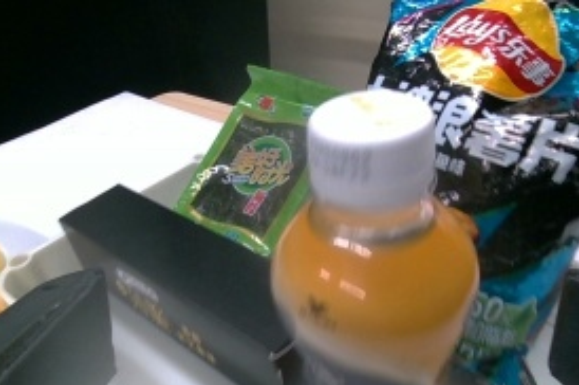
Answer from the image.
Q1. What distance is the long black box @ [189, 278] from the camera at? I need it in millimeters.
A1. around 242 mm

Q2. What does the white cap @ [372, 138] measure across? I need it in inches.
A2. around 1.2 in

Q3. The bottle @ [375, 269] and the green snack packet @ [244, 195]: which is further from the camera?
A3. the green snack packet

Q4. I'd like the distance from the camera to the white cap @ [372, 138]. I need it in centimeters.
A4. around 10.5 cm

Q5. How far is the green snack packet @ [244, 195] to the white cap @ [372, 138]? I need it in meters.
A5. around 0.242 m

